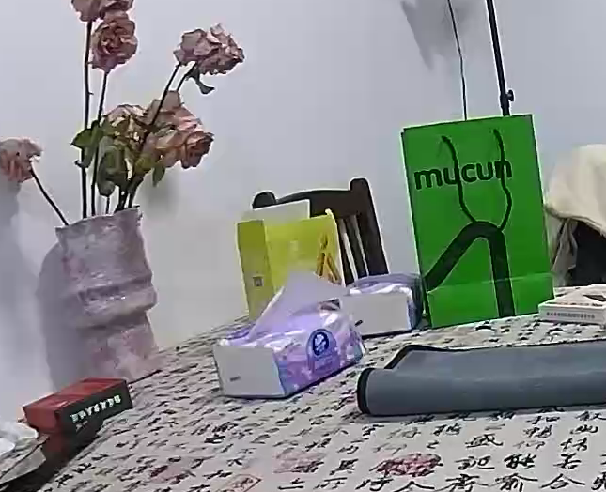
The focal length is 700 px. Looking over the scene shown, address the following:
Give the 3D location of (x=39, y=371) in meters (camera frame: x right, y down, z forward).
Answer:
(-0.395, 0.160, 0.979)

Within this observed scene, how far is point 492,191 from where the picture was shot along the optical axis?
897mm

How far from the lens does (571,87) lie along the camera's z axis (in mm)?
2147

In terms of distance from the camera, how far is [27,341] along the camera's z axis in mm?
970

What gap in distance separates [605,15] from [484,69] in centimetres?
46.8

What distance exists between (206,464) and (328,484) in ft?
0.469

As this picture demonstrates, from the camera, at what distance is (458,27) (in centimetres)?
218.1

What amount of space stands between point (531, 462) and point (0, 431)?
23.92 inches

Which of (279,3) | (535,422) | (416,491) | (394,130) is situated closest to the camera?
(416,491)

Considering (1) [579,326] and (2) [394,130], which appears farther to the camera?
(2) [394,130]

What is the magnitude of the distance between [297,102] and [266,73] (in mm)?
125

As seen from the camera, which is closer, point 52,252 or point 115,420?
point 115,420

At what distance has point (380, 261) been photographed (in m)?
1.740

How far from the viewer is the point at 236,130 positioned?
143.0 centimetres

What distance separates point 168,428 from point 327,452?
224 mm

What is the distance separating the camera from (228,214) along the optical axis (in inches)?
54.77

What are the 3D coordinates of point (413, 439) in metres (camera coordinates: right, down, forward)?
(0.084, 0.148, 0.515)

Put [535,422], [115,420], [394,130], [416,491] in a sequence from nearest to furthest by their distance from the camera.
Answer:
[416,491] < [535,422] < [115,420] < [394,130]

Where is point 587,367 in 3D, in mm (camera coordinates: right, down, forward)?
(230, 94, 527)

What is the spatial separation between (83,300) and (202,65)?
0.417 metres

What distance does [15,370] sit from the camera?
94.4 cm

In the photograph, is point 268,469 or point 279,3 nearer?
point 268,469

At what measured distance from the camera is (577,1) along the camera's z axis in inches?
84.09
